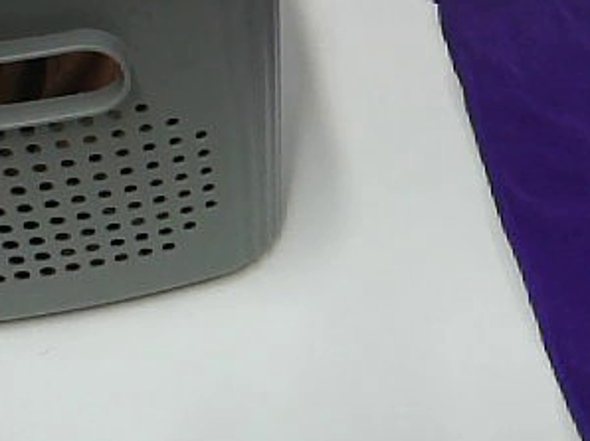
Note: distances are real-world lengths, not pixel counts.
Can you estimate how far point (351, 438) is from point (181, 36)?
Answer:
17.7 cm
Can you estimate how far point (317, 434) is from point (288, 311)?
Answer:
6.5 cm
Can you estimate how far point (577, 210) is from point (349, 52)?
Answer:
16.9 cm
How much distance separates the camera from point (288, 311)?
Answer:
44.7 cm
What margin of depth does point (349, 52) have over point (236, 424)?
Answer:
16.4 cm
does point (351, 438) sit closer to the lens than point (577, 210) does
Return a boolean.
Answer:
True
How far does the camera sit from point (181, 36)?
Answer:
33.9 cm
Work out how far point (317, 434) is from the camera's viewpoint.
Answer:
40.4 cm
